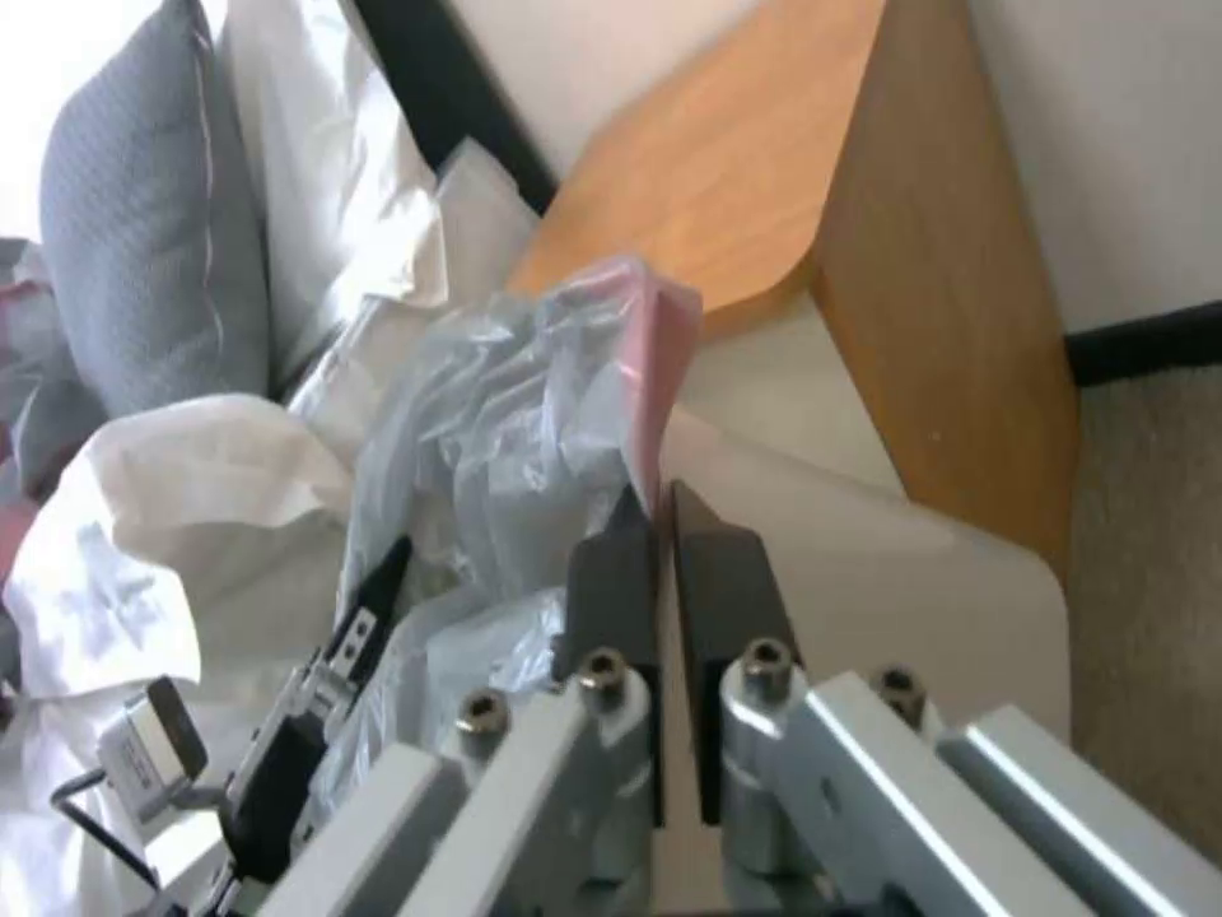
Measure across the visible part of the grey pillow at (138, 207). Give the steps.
True size ~ 21.8 cm
Edge pixels: (42, 222), (251, 191)
Apparent size = sqrt((251 - 42)**2 + (222 - 191)**2) = 211 px
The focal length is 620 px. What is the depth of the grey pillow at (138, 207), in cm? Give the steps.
Depth = focal length * true size / apparent size = 620 * 21.8 / 211 = 64.1 cm
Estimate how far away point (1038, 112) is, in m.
0.545
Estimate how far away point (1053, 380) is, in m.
0.615
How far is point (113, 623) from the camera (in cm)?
42.6
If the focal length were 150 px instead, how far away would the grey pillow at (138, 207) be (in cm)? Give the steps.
Depth = focal length * true size / apparent size = 150 * 21.8 / 211 = 15.5 cm
